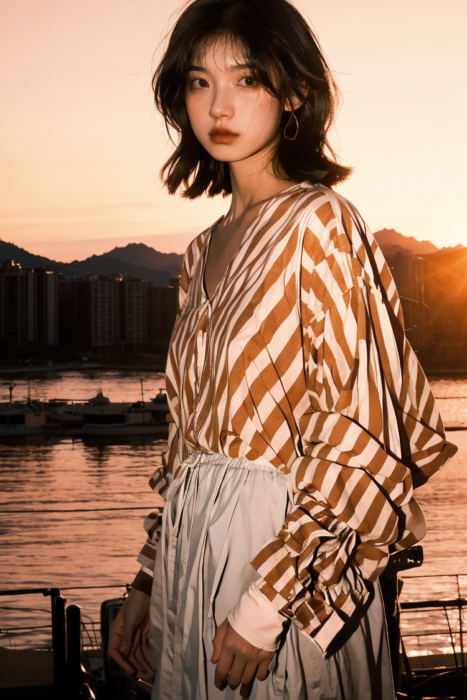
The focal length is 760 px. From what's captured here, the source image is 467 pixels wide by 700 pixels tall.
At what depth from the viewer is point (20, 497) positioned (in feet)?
132

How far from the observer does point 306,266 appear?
0.72 metres

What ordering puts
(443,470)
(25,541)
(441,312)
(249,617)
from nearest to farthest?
(249,617) → (441,312) → (25,541) → (443,470)

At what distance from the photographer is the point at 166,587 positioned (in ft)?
2.61

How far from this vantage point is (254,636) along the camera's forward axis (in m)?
0.62

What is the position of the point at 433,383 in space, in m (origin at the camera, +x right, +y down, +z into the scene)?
(11.42, 1.93, 43.19)

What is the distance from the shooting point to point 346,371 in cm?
66

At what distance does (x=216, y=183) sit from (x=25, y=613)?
34358mm

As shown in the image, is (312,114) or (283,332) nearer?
(283,332)

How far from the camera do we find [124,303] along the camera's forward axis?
3820 cm

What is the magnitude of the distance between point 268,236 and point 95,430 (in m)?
48.8

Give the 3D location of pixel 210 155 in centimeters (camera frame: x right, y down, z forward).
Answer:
(-3, -26, 100)

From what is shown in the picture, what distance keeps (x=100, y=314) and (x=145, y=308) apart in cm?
223

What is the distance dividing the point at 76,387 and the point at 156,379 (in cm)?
1022

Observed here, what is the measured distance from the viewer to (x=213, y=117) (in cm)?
83

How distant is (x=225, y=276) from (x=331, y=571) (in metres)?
0.34

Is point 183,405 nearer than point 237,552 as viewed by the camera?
No

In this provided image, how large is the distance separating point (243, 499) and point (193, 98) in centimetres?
45

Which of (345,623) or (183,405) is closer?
(345,623)

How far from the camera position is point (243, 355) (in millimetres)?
712

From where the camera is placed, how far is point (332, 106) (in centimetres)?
86

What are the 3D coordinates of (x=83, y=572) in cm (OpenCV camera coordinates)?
(-572, 847, 2951)

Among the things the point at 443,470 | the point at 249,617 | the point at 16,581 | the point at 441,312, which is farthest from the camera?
the point at 443,470
